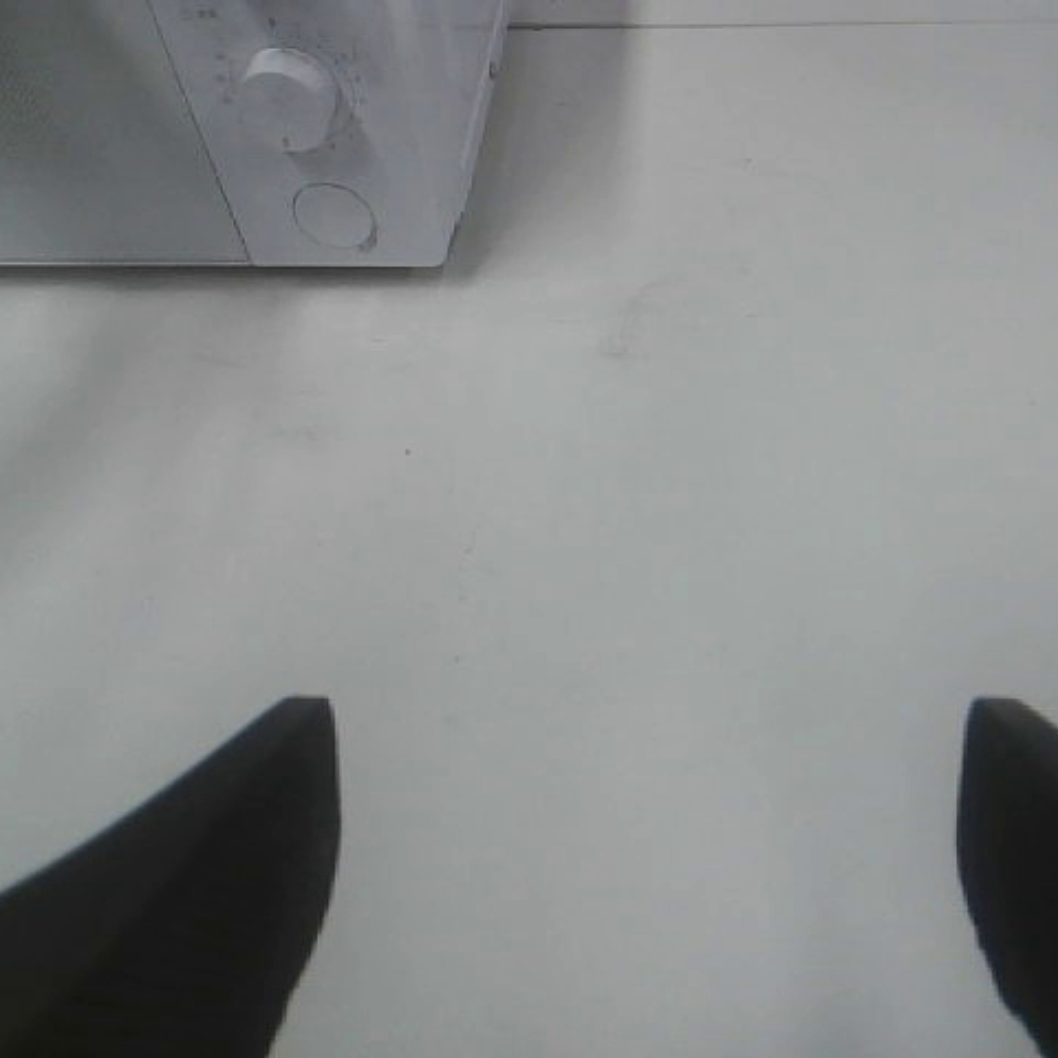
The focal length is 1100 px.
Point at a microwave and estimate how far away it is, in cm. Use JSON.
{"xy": [126, 131], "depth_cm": 46.7}
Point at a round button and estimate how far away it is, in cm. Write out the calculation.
Location: (287, 98)
Endpoints: (239, 100), (342, 100)
Apparent size = 342 - 239 = 103 px
Actual size ≈ 3.9 cm
Distance = focal length · actual size / apparent size = 1100 · 3.9 / 103 = 41.7 cm
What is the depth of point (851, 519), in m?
0.433
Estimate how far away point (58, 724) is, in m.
0.388
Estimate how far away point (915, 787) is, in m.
0.361
